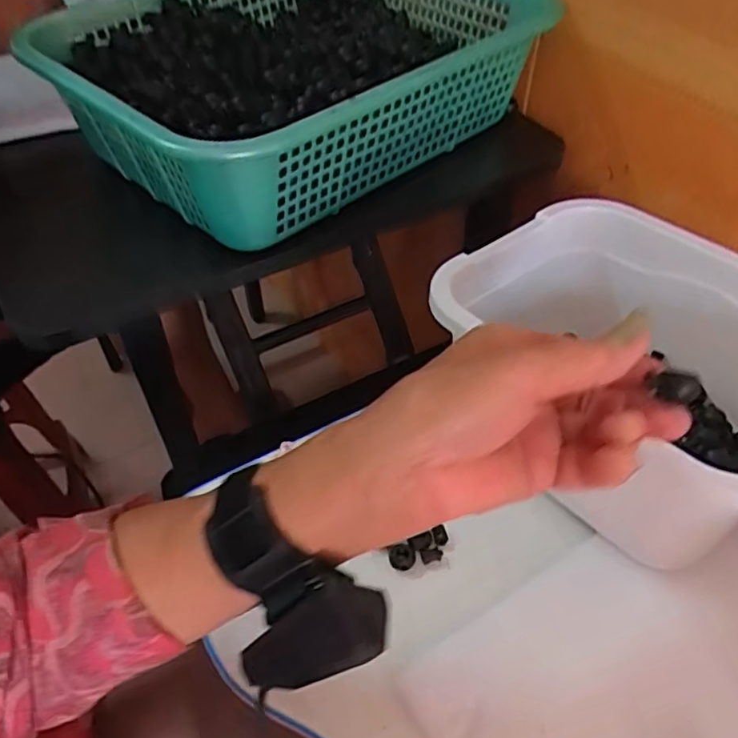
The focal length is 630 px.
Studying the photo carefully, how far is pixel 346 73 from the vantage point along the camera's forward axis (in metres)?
0.55

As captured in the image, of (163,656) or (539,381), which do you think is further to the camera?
(163,656)

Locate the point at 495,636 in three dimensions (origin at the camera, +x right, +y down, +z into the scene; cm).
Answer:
(7.8, 16.5, 37.3)

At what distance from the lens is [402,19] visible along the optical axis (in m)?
0.66

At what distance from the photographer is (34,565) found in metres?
0.29

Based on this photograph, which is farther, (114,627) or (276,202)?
(276,202)

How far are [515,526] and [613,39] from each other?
15.79 inches

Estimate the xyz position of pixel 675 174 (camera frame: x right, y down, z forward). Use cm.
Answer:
(25.2, -15.8, 54.5)

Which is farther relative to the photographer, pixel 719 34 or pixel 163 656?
pixel 719 34

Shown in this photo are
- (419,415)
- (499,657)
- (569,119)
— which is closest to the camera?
(419,415)

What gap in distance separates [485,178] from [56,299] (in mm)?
455

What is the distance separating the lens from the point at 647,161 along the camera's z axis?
0.56 metres

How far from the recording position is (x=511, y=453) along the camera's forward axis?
270mm

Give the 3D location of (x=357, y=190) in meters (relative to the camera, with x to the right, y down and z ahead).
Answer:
(-0.010, -0.142, 0.524)

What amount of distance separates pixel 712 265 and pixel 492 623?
0.29 m

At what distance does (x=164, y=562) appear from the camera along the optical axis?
27.8cm

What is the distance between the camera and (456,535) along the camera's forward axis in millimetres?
427

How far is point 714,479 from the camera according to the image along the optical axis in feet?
1.03

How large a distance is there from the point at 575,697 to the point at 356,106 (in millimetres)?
395

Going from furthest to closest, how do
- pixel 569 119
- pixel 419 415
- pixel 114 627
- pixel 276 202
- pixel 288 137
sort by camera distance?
1. pixel 569 119
2. pixel 276 202
3. pixel 288 137
4. pixel 114 627
5. pixel 419 415

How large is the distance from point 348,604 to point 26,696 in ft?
0.55

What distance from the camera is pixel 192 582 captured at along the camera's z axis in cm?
27.6

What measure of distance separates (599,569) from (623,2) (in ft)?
1.42
